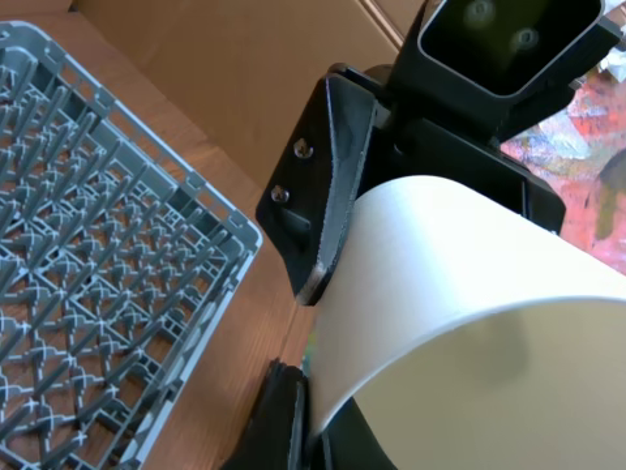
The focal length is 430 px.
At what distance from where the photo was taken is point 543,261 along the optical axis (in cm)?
7.2

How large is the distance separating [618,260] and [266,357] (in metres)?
0.807

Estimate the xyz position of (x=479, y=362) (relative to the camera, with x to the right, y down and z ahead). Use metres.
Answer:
(0.047, 0.036, 0.121)

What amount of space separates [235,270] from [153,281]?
12.9 centimetres

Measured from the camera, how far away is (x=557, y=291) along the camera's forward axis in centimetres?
6.4

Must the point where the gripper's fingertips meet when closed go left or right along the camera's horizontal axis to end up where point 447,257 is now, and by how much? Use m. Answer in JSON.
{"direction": "right", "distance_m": 0.027}

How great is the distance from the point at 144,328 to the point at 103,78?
0.541 metres

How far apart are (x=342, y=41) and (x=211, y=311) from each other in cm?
57.4

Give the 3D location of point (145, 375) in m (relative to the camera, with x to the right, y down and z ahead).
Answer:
(-0.216, 0.180, 0.541)

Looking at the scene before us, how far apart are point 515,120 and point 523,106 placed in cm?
1.2

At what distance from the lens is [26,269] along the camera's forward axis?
506mm

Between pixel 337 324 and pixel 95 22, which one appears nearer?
pixel 337 324

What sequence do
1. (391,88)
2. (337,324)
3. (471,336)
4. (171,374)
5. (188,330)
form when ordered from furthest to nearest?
(188,330), (171,374), (391,88), (471,336), (337,324)

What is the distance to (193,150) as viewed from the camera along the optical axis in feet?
2.988

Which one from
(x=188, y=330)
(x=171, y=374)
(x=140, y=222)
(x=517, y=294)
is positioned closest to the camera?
(x=517, y=294)

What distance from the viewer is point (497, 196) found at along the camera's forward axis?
6.88 inches

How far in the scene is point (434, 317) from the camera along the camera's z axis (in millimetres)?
66

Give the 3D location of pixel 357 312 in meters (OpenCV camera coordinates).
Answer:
(0.009, 0.015, 0.081)

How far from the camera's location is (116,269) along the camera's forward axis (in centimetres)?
59.3

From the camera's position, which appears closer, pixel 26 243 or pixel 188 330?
pixel 26 243

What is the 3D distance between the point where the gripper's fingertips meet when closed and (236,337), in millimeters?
638

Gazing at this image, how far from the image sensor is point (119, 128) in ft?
2.263

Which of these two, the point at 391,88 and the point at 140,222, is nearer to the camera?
the point at 391,88

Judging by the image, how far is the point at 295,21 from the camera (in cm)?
82.9

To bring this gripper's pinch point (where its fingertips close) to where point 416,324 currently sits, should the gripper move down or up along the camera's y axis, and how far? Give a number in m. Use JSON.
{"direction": "up", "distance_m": 0.020}

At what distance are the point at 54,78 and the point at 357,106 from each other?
70.4 centimetres

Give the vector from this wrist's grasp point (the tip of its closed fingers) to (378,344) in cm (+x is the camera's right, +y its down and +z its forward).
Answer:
(1.3, -1.6, -2.6)
